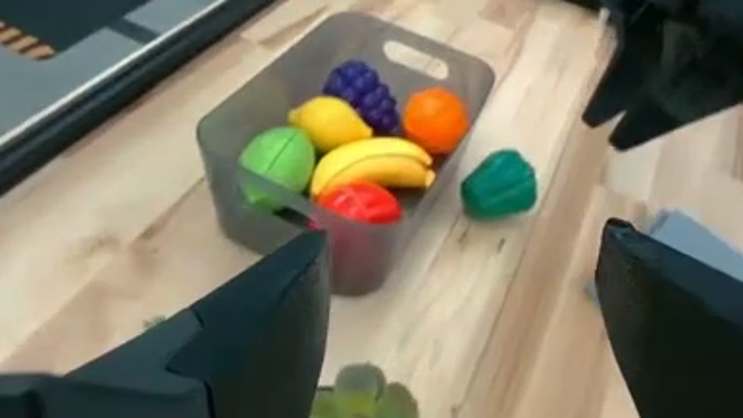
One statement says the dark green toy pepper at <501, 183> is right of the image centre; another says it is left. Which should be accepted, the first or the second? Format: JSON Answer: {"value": "the first"}
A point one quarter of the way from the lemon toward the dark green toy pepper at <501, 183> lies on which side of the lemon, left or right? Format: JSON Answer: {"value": "right"}
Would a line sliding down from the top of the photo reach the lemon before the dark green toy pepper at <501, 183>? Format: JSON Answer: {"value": "yes"}
